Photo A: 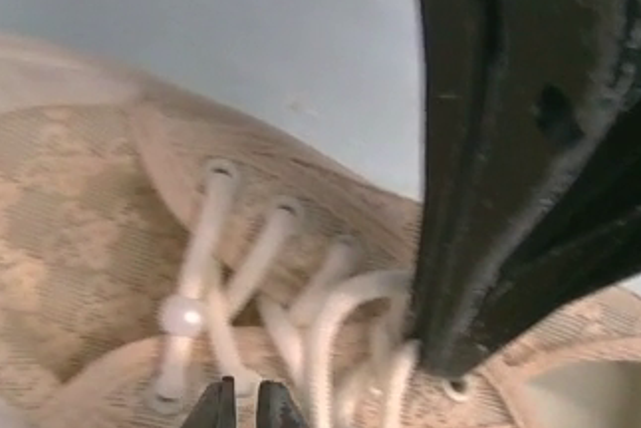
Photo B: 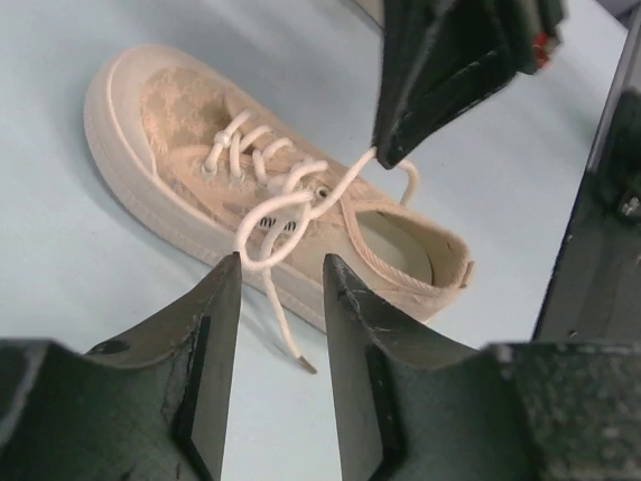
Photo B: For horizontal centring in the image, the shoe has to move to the right.
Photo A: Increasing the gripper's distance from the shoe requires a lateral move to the right.
